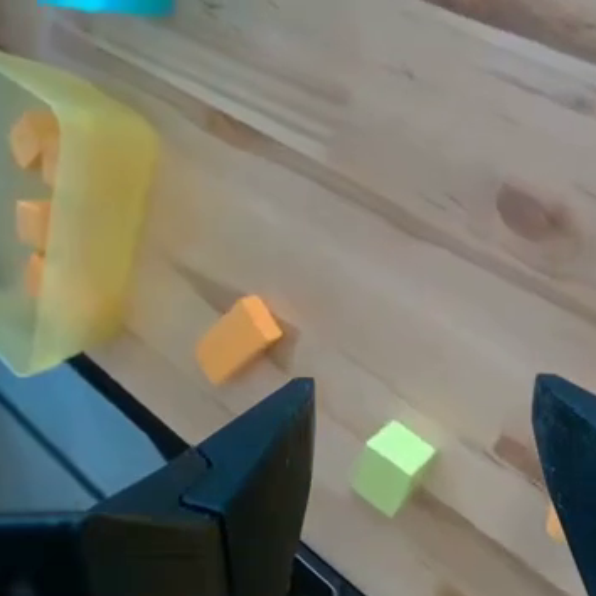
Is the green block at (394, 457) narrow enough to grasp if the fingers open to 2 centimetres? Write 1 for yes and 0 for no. 0
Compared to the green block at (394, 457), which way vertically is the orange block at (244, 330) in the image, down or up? up
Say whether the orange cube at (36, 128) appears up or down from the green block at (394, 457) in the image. up
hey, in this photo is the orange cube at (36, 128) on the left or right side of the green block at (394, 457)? left
